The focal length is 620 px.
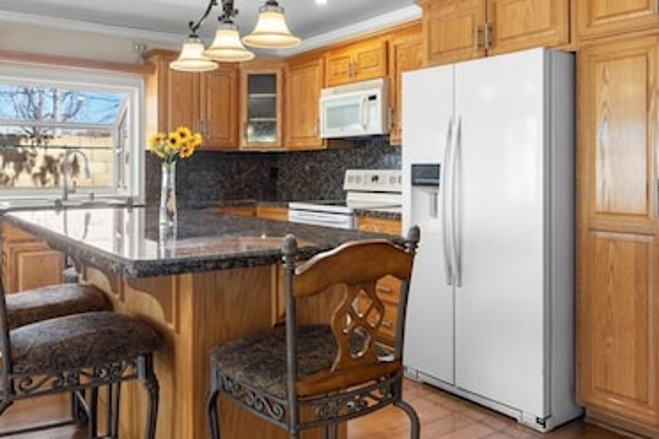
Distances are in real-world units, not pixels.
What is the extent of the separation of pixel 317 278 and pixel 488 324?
5.88 ft

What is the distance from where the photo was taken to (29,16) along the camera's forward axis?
15.3 ft

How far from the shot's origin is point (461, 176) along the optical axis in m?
3.13

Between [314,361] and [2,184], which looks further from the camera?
[2,184]

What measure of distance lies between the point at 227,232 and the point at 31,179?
3.29m

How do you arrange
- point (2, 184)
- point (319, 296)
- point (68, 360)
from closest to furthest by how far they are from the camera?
1. point (68, 360)
2. point (319, 296)
3. point (2, 184)

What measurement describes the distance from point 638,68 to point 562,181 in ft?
1.94

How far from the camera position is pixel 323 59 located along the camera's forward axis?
5046mm

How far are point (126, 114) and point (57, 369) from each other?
3.77 metres

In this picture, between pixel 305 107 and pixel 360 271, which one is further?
pixel 305 107

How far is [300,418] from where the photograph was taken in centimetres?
176

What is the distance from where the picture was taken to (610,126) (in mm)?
2766

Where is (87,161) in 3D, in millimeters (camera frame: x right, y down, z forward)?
(-2024, -490, 5150)

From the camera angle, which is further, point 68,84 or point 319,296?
point 68,84

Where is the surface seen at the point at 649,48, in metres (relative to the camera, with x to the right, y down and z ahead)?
(1.36, -0.73, 2.59)

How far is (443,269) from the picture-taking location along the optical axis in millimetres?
3261

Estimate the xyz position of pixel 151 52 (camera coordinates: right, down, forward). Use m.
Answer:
(-1.46, -1.38, 4.99)

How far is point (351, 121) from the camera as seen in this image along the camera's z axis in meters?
4.64

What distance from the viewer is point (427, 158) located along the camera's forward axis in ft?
11.0

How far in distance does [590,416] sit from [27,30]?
4644mm

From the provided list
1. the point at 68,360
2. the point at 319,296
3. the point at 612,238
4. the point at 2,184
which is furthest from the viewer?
the point at 2,184

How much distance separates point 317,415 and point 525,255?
1.57 metres

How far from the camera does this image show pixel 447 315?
3.28 meters
